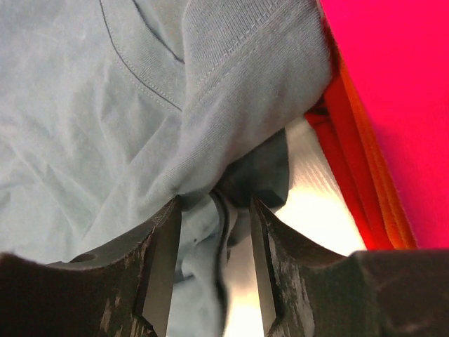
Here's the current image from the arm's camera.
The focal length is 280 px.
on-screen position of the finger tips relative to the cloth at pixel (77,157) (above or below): Below.
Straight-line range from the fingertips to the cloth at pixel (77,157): 131 mm.
